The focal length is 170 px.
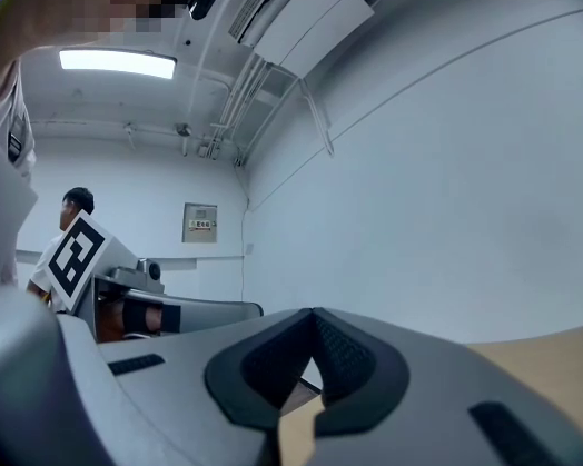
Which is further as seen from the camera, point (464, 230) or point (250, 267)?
point (250, 267)

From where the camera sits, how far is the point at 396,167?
73.3 cm

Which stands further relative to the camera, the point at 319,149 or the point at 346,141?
the point at 319,149

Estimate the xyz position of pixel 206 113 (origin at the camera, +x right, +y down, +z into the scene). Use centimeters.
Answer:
(-112.5, -150.8, 179.2)

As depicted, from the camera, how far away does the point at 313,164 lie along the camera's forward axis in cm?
127.5

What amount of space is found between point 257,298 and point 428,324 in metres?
1.962

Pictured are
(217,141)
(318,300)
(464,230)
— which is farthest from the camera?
(217,141)

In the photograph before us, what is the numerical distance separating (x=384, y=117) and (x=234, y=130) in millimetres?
1820

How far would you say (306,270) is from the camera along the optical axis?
1327mm

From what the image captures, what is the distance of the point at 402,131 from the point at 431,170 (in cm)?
27.4

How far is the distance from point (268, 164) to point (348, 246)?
1425mm

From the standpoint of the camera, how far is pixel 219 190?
229.2cm

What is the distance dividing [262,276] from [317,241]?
3.477ft

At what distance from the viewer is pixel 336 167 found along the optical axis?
3.534ft

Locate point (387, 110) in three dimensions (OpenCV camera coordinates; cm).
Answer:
(53.6, -70.8, 73.7)

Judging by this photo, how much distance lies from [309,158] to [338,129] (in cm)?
33.5

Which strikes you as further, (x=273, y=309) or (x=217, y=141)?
(x=217, y=141)

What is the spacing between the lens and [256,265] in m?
2.133

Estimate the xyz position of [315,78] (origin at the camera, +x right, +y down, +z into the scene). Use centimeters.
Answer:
(19.6, -151.3, 127.6)

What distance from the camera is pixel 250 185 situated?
2.338 metres

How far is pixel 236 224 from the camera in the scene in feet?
7.642

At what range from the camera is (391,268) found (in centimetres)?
76.8

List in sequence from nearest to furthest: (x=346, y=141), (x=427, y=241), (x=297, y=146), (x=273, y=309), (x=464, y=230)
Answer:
(x=464, y=230) → (x=427, y=241) → (x=346, y=141) → (x=297, y=146) → (x=273, y=309)
